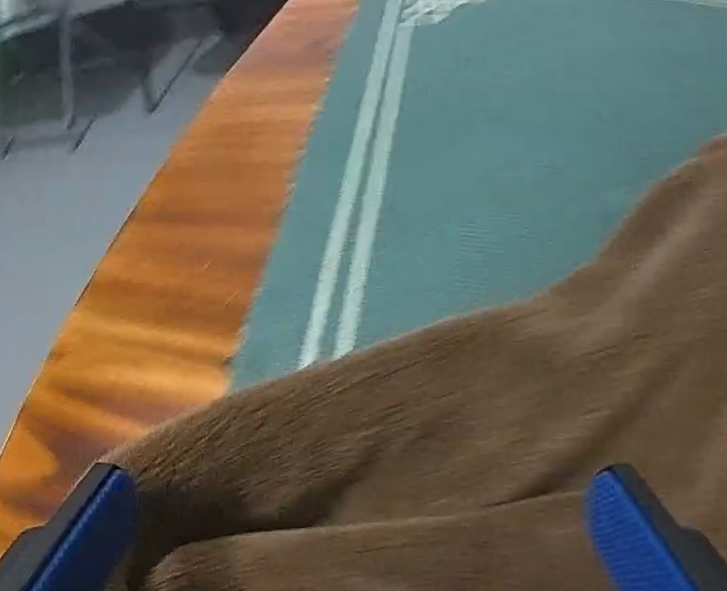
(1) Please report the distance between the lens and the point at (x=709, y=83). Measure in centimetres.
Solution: Maybe 27.6 cm.
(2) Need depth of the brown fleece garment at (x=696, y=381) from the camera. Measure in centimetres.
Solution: Around 14.9 cm.
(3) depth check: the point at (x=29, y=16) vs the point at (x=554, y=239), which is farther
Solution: The point at (x=29, y=16), I'd say.
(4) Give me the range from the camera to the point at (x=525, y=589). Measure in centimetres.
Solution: 12.0 cm from the camera.
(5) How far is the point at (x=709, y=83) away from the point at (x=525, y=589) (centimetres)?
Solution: Roughly 30.3 cm.
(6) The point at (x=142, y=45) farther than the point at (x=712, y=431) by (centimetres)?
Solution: Looks like 194.6 cm.
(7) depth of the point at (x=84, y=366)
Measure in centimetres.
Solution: Close to 22.2 cm.
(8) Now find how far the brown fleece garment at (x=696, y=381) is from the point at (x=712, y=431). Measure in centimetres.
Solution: Straight line: 1.6 cm.
